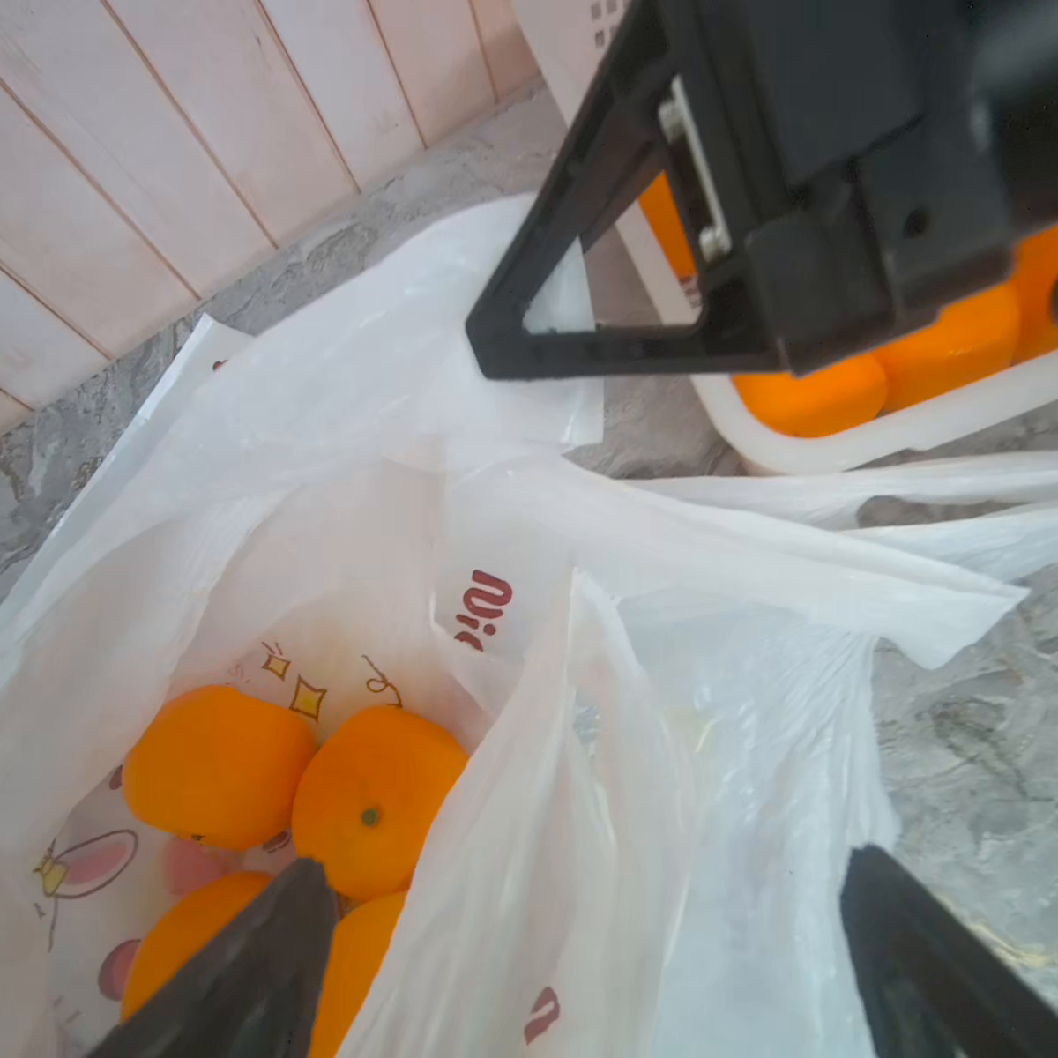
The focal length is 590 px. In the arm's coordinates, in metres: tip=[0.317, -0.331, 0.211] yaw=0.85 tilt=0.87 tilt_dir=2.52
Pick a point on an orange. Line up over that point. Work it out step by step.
Orange: at (215, 765)
Spot straight below the gripper: (643, 831)
Gap right in the picture ≈ -0.177 m
Gap up in the picture ≈ 0.026 m
Picture right, in the arm's axes = (cos(yaw), sin(yaw)) = (cos(0.85), sin(0.85)) = (0.660, 0.751)
Picture up, in the arm's axes = (-sin(yaw), cos(yaw)) = (-0.751, 0.660)
Move = gap right · picture right + gap up · picture up = -0.177 · (0.660, 0.751) + 0.026 · (-0.751, 0.660) = (-0.136, -0.116) m
New position = tip + move = (0.317, -0.331) + (-0.136, -0.116) = (0.181, -0.447) m
Distance to move = √((-0.136)² + (-0.116)²) = 0.179 m
Lined up already (within 0.02 m)? 0.179 ≥ 0.02, so no
